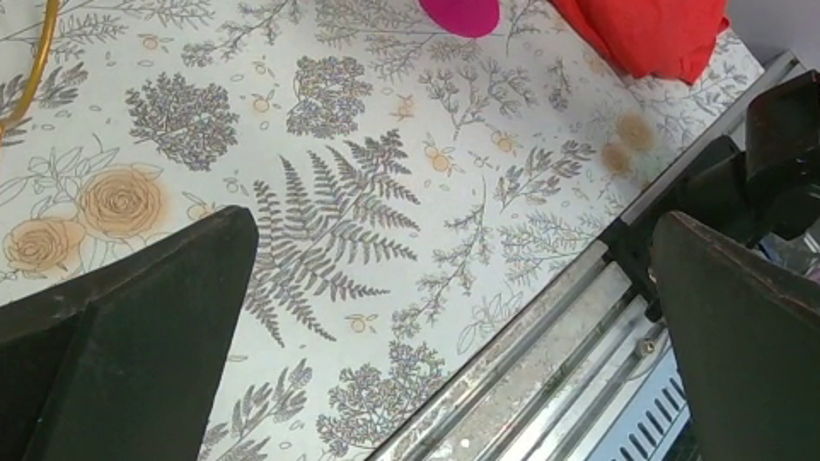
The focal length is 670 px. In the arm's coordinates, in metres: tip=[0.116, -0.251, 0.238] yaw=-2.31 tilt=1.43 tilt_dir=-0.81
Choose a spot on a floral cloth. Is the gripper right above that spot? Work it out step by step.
Floral cloth: pixel (421, 171)
Where the gripper would land: (228, 396)
Gap right in the picture ≈ 0.098 m
Gap up in the picture ≈ 0.149 m
Picture right, in the arm's axes = (cos(yaw), sin(yaw)) = (cos(-2.31), sin(-2.31)) = (-0.674, -0.739)
Picture up, in the arm's axes = (-sin(yaw), cos(yaw)) = (0.739, -0.674)
Move = gap right × picture right + gap up × picture up = 0.098 × (-0.674, -0.739) + 0.149 × (0.739, -0.674) = (0.044, -0.173) m
Target = tip + move = (0.116, -0.251) + (0.044, -0.173) = (0.160, -0.424) m
Distance to move = √(0.044² + (-0.173)²) = 0.179 m
Lined up (within 0.02 m)? 0.179 ≥ 0.02, so no
